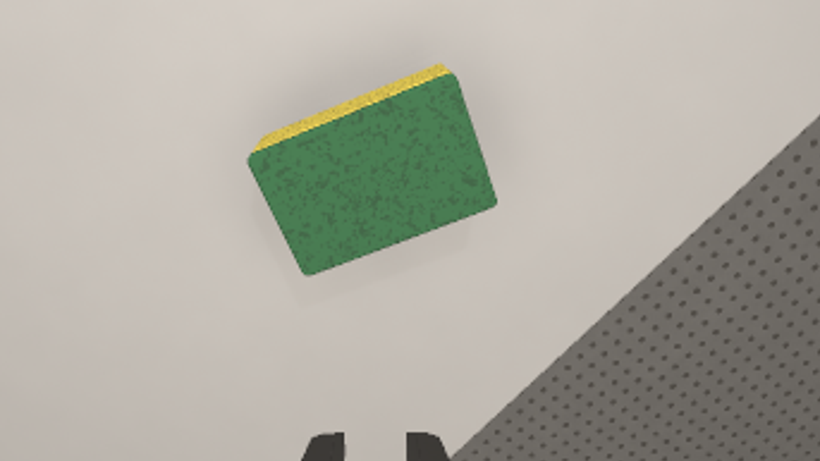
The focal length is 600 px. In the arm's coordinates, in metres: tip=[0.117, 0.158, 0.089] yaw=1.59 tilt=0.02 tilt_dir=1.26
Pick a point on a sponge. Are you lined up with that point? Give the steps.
Sponge: pixel (374, 170)
Spot straight below the gripper: (368, 200)
Offset right in the picture ≈ 0.002 m
Offset up in the picture ≈ 0.013 m
Picture right, in the arm's axes = (cos(yaw), sin(yaw)) = (cos(1.59), sin(1.59)) = (-0.019, 1.000)
Picture up, in the arm's axes = (-sin(yaw), cos(yaw)) = (-1.000, -0.019)
Move = offset right * picture right + offset up * picture up = 0.002 * (-0.019, 1.000) + 0.013 * (-1.000, -0.019) = (-0.013, 0.002) m
Goal = tip + move = (0.117, 0.158) + (-0.013, 0.002) = (0.104, 0.160) m
Distance to move = sqrt((-0.013)^2 + 0.002^2) = 0.013 m
Lined up (within 0.02 m)? 0.013 < 0.02, so yes
